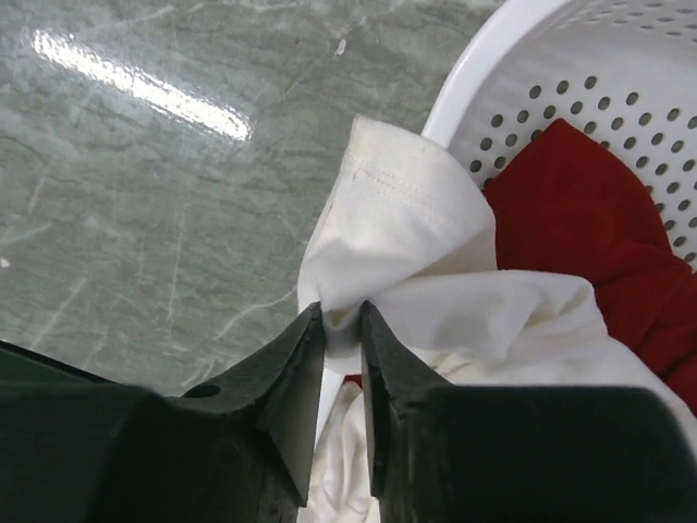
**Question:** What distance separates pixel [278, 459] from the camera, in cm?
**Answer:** approx. 7.8 cm

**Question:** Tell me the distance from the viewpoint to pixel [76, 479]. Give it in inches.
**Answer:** approx. 1.2 in

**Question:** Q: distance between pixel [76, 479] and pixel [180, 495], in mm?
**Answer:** approx. 18 mm

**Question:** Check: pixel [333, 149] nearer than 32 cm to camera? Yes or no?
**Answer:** yes

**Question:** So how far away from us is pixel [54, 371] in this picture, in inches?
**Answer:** approx. 12.8 in

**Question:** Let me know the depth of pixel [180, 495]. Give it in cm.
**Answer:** approx. 4.5 cm

